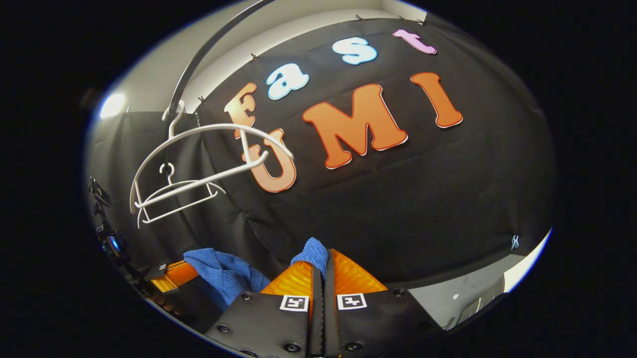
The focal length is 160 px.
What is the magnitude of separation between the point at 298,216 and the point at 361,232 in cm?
34.5

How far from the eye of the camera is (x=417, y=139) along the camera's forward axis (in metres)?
0.56

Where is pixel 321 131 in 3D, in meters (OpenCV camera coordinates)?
(0.008, -0.257, 0.673)

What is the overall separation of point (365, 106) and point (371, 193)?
0.43 metres

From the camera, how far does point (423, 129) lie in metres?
0.54

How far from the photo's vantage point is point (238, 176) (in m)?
0.90

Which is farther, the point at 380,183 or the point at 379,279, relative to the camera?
the point at 379,279

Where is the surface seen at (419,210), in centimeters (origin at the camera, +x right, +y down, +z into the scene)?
(46.5, 14.8, 63.2)

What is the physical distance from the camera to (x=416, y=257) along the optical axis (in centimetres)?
68.9

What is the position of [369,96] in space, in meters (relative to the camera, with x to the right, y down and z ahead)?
(0.214, -0.421, 0.572)

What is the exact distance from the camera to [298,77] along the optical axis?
62.3 centimetres

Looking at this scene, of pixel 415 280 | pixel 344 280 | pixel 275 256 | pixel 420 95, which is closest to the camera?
pixel 344 280

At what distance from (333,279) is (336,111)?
0.69 metres

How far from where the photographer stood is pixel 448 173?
0.55 metres

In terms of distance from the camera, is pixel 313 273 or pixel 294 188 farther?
pixel 294 188

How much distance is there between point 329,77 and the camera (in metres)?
0.59

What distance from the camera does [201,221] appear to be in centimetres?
69.4

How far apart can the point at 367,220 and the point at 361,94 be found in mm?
663

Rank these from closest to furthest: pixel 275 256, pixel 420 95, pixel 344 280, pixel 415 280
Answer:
pixel 344 280, pixel 420 95, pixel 415 280, pixel 275 256

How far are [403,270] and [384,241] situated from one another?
321 millimetres

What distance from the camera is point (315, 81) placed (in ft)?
2.01

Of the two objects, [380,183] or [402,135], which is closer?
[402,135]

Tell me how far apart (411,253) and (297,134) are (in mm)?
928
